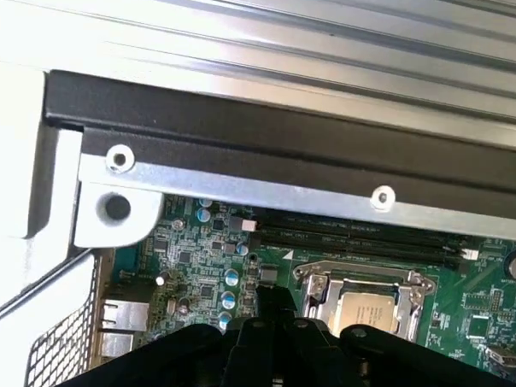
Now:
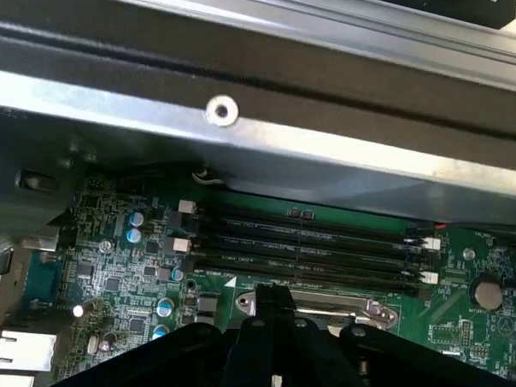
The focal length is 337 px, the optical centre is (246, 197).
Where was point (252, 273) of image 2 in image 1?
[308, 248]
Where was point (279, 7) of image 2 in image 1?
out of view
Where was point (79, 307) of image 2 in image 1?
[160, 278]
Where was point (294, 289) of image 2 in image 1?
[343, 261]
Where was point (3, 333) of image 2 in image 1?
[106, 301]
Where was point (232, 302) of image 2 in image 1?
[289, 273]
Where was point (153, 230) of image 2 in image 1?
[219, 209]
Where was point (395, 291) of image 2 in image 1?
[436, 264]
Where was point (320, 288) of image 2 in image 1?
[368, 260]
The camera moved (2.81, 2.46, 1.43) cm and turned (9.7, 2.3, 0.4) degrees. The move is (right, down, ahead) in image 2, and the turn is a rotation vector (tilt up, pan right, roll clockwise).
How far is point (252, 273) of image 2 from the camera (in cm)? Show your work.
Match in image 1: (308, 248)
Lens distortion: small
Without the rotation = (308, 248) rotated by (-9.7, -2.3, -0.4) degrees = (297, 308)
Shift in x = 297 − 252 = 45 px
Pixels from centre = 297 − 246 = 51 px
Depth = (focal length × move right − pixels from centre × move ahead) / shift = (337 × 2.81 − 51 × 1.43) / 45 = (946.97 − 72.93) / 45 = 874.04 / 45 = 19.4 cm
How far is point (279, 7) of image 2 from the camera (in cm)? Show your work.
Match in image 1: out of view, so can't triangulate
Estimated depth ≈ 24.0 cm
